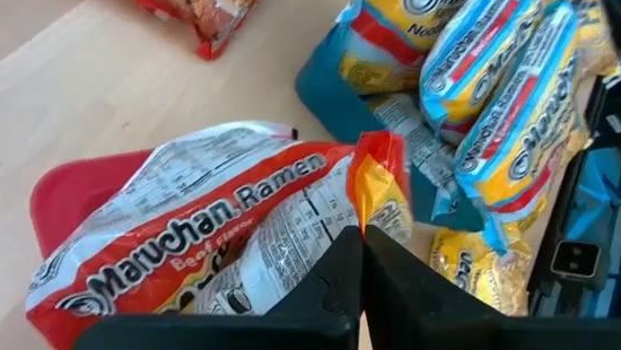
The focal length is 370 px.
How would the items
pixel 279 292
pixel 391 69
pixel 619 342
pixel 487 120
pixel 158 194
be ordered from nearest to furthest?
pixel 619 342 < pixel 279 292 < pixel 158 194 < pixel 487 120 < pixel 391 69

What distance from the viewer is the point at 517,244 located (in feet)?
1.12

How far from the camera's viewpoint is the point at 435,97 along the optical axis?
0.633ft

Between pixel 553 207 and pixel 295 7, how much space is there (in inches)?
15.44

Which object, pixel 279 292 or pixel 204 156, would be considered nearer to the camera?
pixel 279 292

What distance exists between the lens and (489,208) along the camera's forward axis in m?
0.22

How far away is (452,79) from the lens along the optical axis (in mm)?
193

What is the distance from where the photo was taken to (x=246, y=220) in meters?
0.14

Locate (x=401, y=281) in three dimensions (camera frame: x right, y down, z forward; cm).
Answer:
(1.7, 2.0, 6.9)

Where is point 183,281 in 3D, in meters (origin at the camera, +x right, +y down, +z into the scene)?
(-0.043, 0.036, 0.124)

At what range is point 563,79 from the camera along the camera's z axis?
20.9cm

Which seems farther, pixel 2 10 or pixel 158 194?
pixel 2 10

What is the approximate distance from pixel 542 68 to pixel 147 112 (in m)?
0.24

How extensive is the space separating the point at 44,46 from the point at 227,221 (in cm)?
17.8

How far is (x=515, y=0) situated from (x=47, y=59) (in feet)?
0.89

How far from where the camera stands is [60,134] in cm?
21.6

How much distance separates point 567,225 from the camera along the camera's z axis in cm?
43.3
